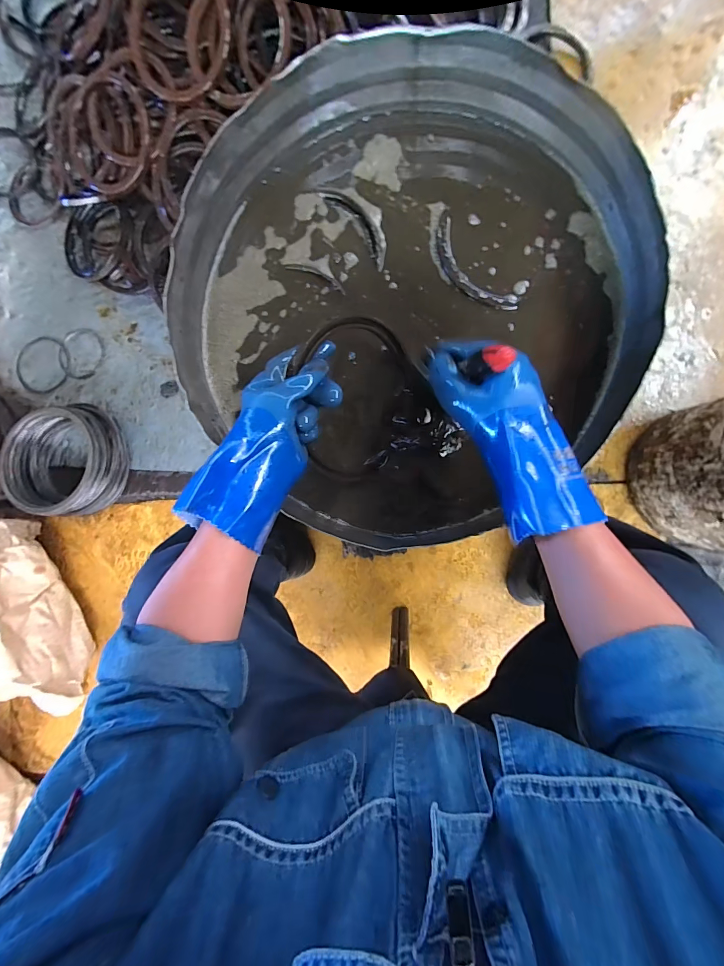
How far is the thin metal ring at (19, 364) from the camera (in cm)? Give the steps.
Edges: (43, 335), (43, 396)
Physical size: about 13.6 cm
Size in the image = 396 - 335 = 61 px
Focal length: about 370 px
Depth = focal length * physical size / size in the image = 370 * 13.6 / 61 = 82.5 cm
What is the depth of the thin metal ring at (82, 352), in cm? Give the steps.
Edges: (80, 328), (80, 381)
Physical size: about 11.8 cm
Size in the image = 381 - 328 = 53 px
Depth = focal length * physical size / size in the image = 370 * 11.8 / 53 = 82.4 cm
